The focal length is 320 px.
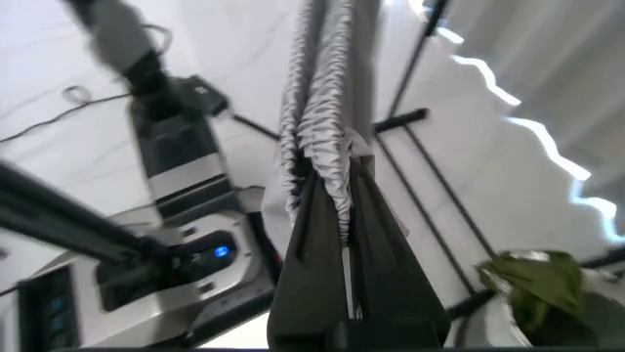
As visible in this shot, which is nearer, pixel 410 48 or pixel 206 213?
pixel 206 213

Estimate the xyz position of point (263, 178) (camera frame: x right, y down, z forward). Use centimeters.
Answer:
(-17.0, 1.0, 116.5)

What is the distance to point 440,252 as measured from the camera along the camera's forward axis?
108.2 cm

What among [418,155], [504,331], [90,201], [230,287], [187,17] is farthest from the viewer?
[187,17]

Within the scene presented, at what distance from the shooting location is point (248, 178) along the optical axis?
3.818 feet

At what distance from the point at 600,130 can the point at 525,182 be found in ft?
0.97

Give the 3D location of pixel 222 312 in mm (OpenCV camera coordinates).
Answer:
(-144, 225, 518)

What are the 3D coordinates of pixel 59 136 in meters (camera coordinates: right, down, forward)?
(-0.963, -0.150, 1.203)

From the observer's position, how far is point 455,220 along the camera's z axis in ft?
3.75

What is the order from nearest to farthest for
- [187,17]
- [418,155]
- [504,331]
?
1. [504,331]
2. [418,155]
3. [187,17]

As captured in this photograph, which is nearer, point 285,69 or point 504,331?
point 504,331

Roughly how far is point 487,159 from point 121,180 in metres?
1.41

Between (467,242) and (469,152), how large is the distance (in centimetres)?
39.3

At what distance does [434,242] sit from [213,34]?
132.9 centimetres

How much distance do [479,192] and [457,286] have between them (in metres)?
0.39

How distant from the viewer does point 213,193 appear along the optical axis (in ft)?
1.98

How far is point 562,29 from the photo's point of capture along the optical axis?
1.15 metres

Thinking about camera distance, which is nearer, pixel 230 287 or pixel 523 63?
pixel 230 287

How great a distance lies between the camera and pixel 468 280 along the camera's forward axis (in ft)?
3.42

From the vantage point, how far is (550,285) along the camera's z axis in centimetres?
57.3

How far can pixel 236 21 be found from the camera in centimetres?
155.8

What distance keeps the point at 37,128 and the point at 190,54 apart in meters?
0.67

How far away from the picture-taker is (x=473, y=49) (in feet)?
4.93
